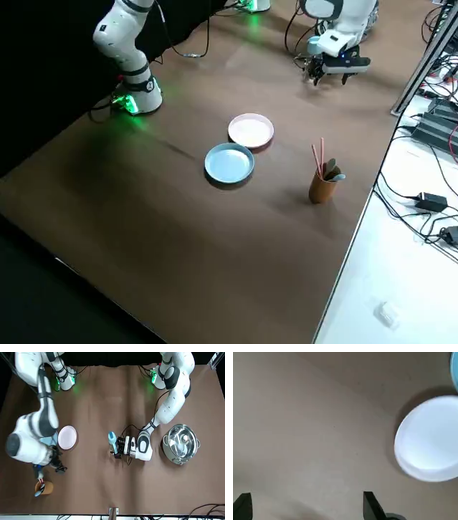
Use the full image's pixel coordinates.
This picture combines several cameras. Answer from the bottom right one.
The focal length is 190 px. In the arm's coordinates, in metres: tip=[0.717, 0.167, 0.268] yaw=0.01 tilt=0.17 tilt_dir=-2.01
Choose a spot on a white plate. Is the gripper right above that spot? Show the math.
White plate: pixel (435, 440)
Spot straight below the gripper: (325, 420)
Offset right in the image ≈ 0.235 m
Offset up in the image ≈ -0.040 m
Image right, in the arm's axes = (cos(yaw), sin(yaw)) = (cos(0.01), sin(0.01)) = (1.000, 0.010)
Image up, in the arm's axes = (-sin(yaw), cos(yaw)) = (-0.010, 1.000)
Move = offset right × image right + offset up × image up = 0.235 × (1.000, 0.010) + (-0.040) × (-0.010, 1.000) = (0.235, -0.038) m
New position = tip + move = (0.717, 0.167) + (0.235, -0.038) = (0.952, 0.129) m
Distance to move = √(0.235² + (-0.038)²) = 0.238 m
Lined up (within 0.02 m)? 0.238 ≥ 0.02, so no
